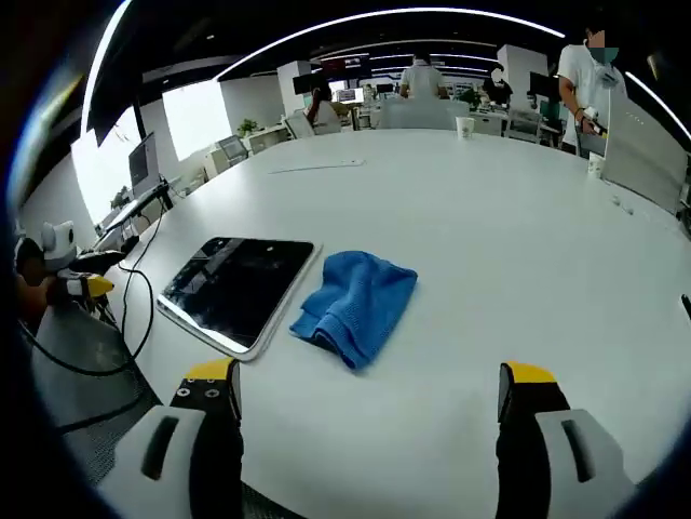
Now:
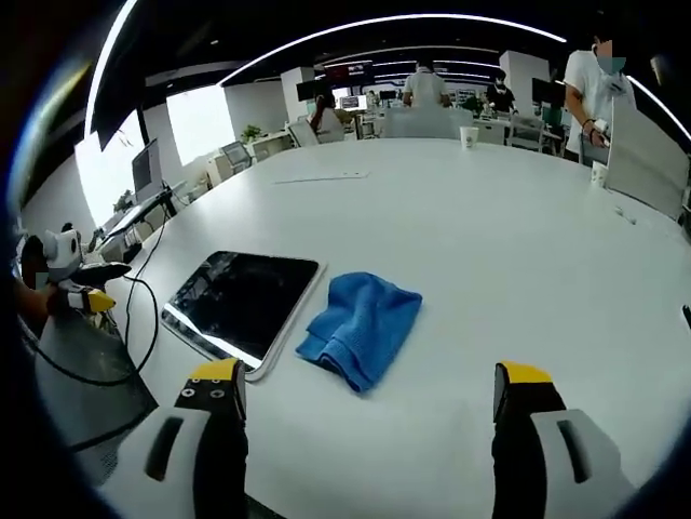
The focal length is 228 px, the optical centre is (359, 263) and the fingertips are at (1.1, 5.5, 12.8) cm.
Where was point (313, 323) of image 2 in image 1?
[308, 301]
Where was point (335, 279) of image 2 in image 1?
[329, 258]
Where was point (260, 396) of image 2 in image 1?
[254, 378]
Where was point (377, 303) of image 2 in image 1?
[371, 281]
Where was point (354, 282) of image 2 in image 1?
[349, 261]
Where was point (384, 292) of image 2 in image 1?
[379, 269]
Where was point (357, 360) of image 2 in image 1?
[352, 335]
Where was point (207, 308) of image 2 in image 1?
[203, 292]
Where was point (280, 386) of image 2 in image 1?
[273, 366]
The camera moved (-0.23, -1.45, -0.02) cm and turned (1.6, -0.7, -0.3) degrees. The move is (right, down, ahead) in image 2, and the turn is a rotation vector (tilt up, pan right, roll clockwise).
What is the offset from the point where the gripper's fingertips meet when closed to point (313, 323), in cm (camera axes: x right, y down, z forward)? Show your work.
In image 1: (308, 301)
Lens distortion: too large to triangulate
Estimated depth ≈ 19.4 cm
Right of the camera ≈ -4.1 cm
Down from the camera ≈ 5.4 cm
From the fingertips = (right, down, depth) - fingertips = (-4.1, 5.4, 19.4) - (1.1, 5.5, 12.8) = (-5.2, -0.1, 6.6) cm
If I closed now, would that point be between the fingertips? no
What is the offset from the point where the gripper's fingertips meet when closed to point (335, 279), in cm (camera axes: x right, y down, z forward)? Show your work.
In image 1: (329, 258)
Lens distortion: small
With the camera's turn undone = (329, 258) rotated by (-1.6, 0.7, 0.3) degrees = (332, 264)
Disparity in y = 264 - 279 = -15 px
Pixels from centre = 264 - 263 = 1 px
Depth = (focal length × move down - pixels from centre × move ahead) / disparity = (228 × (-1.45) - 1 × (-0.02)) / (-15) = (-330.6 - (-0.02)) / (-15) = -330.58 / (-15) = 22.0 cm
Right of the camera = (x - centre x) × depth / focal length = (335 - 359) × 22.0 / 228 = -2.3 cm
Down from the camera = (y - centre y) × depth / focal length = (279 - 263) × 22.0 / 228 = 1.5 cm
From the fingertips = (right, down, depth) - fingertips = (-2.3, 1.5, 22.0) - (1.1, 5.5, 12.8) = (-3.4, -4.0, 9.2) cm
If I closed now, would that point be between the fingertips? no
